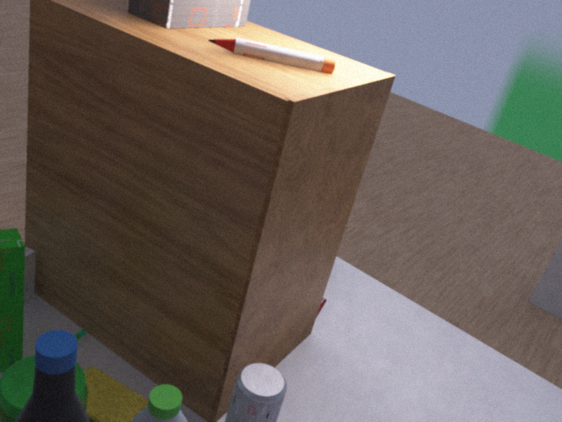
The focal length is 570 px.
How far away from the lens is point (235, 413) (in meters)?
0.581

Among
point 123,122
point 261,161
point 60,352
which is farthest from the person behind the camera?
point 123,122

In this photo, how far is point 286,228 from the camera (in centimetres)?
60.9

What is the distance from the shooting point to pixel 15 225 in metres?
2.143

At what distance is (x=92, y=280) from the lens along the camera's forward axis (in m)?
0.728

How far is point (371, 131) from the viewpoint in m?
0.703

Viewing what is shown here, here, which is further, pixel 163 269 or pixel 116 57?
pixel 163 269

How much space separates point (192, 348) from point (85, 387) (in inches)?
5.18

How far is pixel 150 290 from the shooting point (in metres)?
0.671

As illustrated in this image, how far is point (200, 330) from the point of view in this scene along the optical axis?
2.114 feet

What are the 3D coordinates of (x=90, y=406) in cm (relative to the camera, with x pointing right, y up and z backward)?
(-21.2, -21.8, -63.3)

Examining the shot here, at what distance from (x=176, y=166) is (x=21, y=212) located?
1.870m

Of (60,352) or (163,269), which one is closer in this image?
(60,352)

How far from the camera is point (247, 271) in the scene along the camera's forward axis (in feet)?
1.917

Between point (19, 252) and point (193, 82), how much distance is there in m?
0.267

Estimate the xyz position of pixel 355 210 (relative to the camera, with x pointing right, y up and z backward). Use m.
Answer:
(0.385, 0.002, -2.928)

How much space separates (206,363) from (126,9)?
1.387 ft
